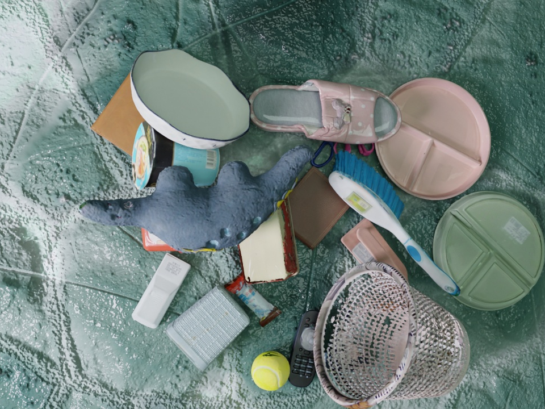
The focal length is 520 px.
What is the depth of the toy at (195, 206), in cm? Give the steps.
Endpoints: (79, 208), (301, 172)
True size ≈ 34.2 cm
Apparent size = √((301 - 79)² + (208 - 172)²) = 225 px
Depth = focal length · true size / apparent size = 520 · 34.2 / 225 = 79.0 cm
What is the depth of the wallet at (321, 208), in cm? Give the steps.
Endpoints: (333, 189), (294, 235)
True size ≈ 10.8 cm
Apparent size = √((333 - 294)² + (235 - 189)²) = 60 px
Depth = focal length · true size / apparent size = 520 · 10.8 / 60 = 93.6 cm
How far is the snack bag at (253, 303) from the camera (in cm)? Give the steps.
Endpoints: (234, 279), (272, 320)
True size ≈ 9.8 cm
Apparent size = √((272 - 234)² + (320 - 279)²) = 56 px
Depth = focal length · true size / apparent size = 520 · 9.8 / 56 = 91.0 cm
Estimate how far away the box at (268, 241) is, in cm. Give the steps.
Endpoints: (283, 200), (296, 274)
True size ≈ 12.7 cm
Apparent size = √((296 - 283)² + (274 - 200)²) = 75 px
Depth = focal length · true size / apparent size = 520 · 12.7 / 75 = 88.1 cm
